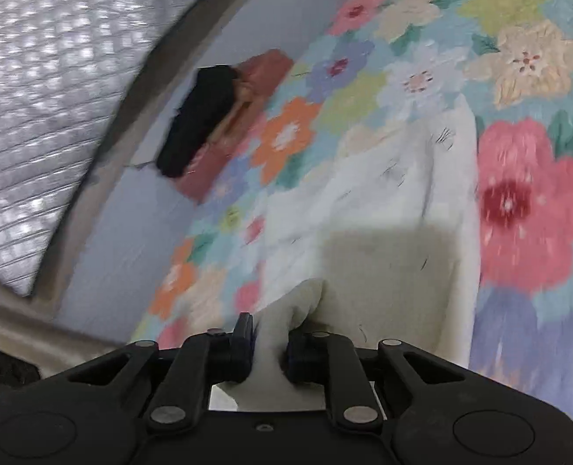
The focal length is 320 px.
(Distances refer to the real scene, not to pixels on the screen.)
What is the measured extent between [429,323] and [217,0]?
1074 mm

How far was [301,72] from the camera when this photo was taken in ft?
2.084

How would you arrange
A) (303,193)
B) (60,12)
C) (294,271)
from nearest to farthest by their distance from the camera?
(294,271), (303,193), (60,12)

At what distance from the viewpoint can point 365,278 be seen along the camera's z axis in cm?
29.1

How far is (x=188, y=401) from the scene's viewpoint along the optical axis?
0.188ft

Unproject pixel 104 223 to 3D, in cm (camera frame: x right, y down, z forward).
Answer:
(-58.1, -3.2, 92.8)

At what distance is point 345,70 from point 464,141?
1.060 ft

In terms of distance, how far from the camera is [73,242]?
0.897 metres

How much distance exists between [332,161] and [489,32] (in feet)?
0.940

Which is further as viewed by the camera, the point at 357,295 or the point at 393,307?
the point at 357,295

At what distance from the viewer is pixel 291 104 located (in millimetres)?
597

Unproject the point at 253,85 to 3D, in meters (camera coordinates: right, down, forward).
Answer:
(-0.075, -0.350, 0.719)

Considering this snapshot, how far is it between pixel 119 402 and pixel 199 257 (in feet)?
1.860

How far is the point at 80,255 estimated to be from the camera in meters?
0.920

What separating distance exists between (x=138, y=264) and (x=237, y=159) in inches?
23.74

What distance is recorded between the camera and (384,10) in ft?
1.661

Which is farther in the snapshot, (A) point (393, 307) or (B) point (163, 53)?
(B) point (163, 53)

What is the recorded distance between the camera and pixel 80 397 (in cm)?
5.1

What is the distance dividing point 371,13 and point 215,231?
1.782 feet

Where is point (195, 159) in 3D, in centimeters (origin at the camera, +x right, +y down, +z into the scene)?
(-20.7, -16.8, 71.5)

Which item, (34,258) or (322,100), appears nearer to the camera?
(322,100)

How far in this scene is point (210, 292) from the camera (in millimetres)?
521

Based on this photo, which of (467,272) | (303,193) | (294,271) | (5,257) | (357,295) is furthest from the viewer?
(5,257)
